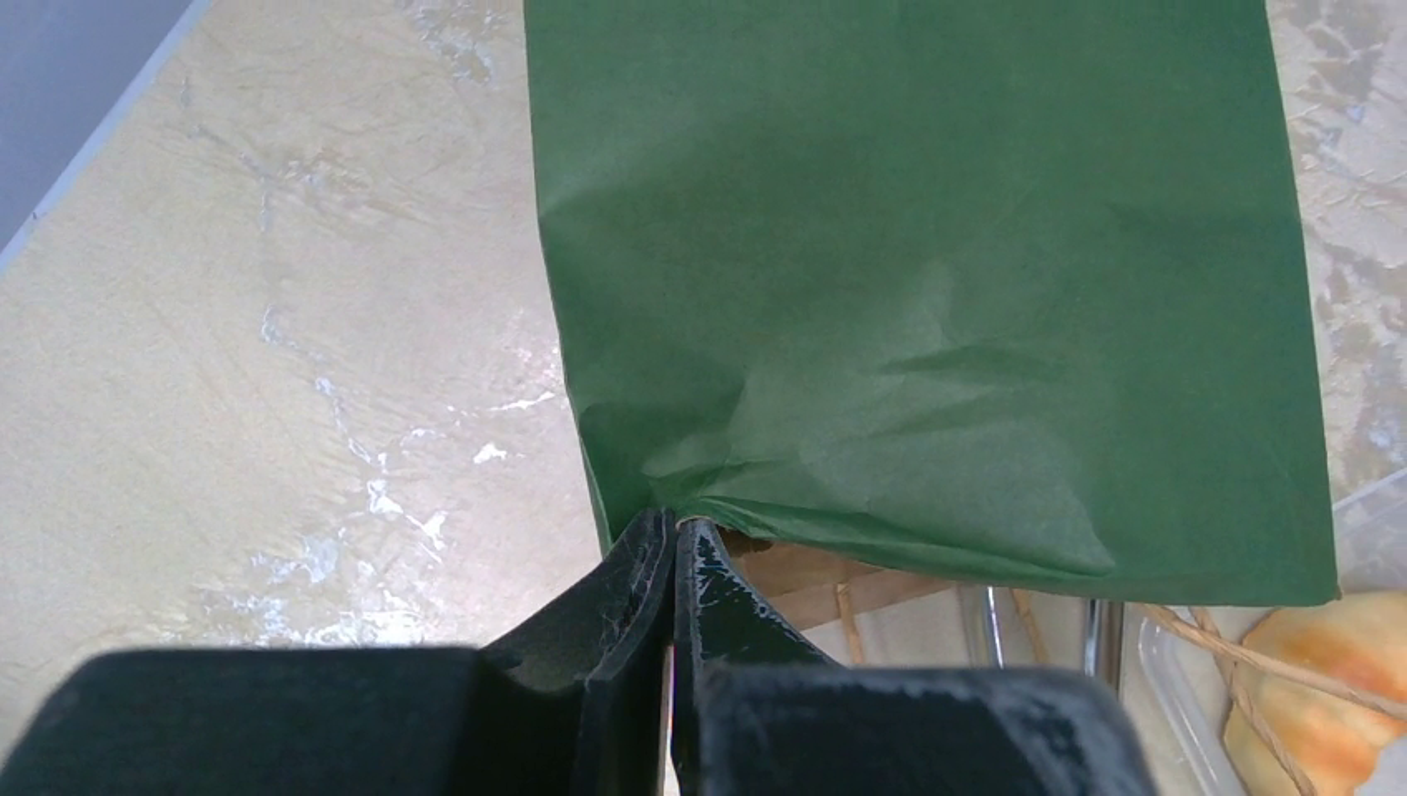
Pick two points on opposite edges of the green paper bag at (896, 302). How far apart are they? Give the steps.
Real span ≈ 21.9 cm
Edges: (555, 302), (1308, 302)
Span in pixels = 1308 - 555 = 753 px
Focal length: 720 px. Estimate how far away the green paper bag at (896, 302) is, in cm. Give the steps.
Distance from the camera = focal length × real span / span in pixels = 720 × 21.9 / 753 = 20.9 cm
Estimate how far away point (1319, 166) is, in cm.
31.3
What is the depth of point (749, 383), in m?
0.190
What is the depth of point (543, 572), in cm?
29.7
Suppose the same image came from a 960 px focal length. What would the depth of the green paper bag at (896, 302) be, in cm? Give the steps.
Distance from the camera = focal length × real span / span in pixels = 960 × 21.9 / 753 = 27.9 cm
